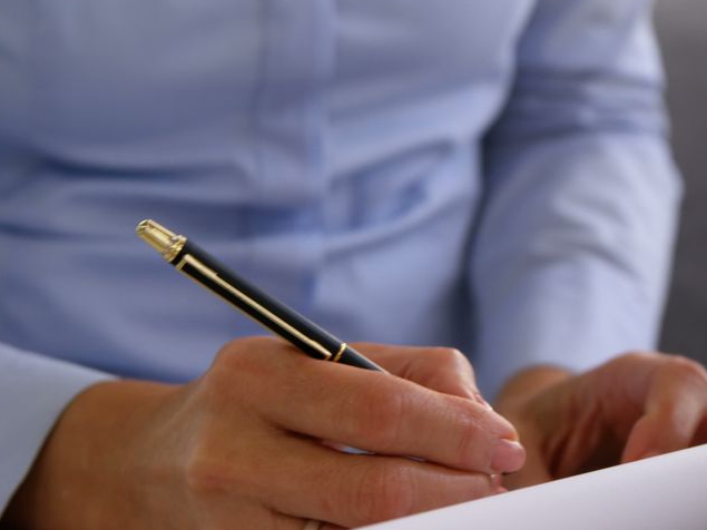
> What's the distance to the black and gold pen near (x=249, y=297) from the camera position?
51.1 centimeters
